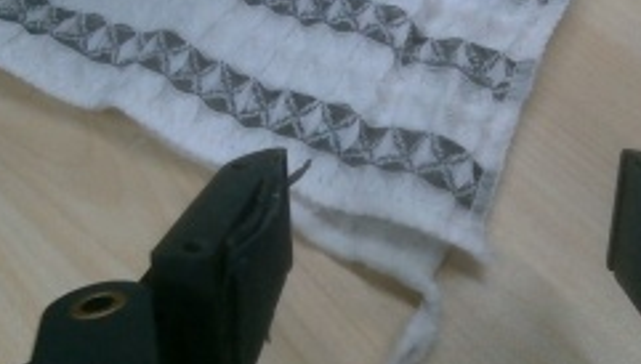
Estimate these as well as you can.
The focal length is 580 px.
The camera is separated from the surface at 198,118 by 0.149 metres.
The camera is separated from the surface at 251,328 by 0.077 metres.
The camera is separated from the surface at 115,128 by 0.159 metres.
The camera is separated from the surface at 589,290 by 0.123 metres.
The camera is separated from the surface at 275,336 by 0.131 metres.
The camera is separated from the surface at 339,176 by 0.136 metres.
